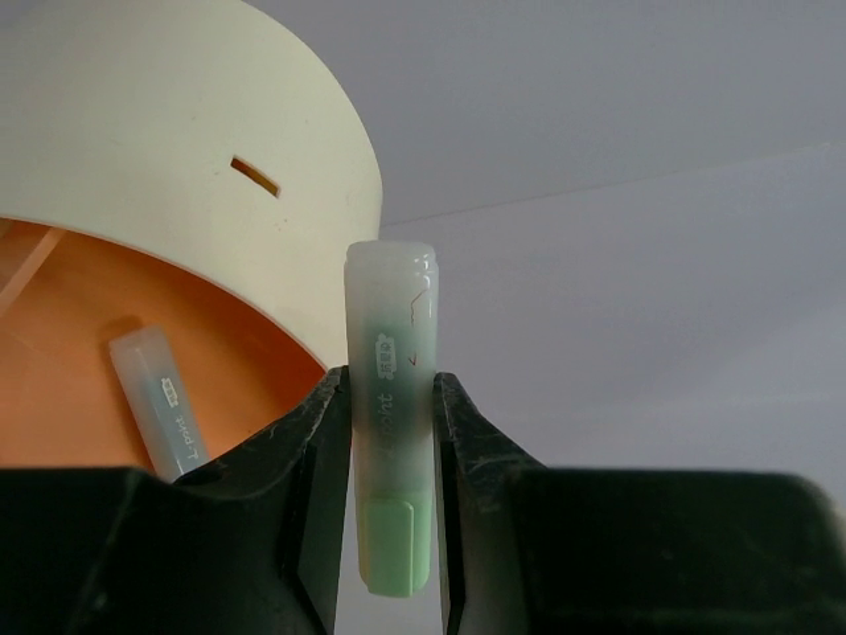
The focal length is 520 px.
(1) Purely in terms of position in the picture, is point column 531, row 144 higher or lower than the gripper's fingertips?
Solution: Point column 531, row 144 is higher in the picture.
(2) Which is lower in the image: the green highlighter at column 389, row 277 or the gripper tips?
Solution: In the image, the gripper tips appear lower than the green highlighter at column 389, row 277.
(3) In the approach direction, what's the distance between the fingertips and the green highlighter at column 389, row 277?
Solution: I'd say 0.6 cm.
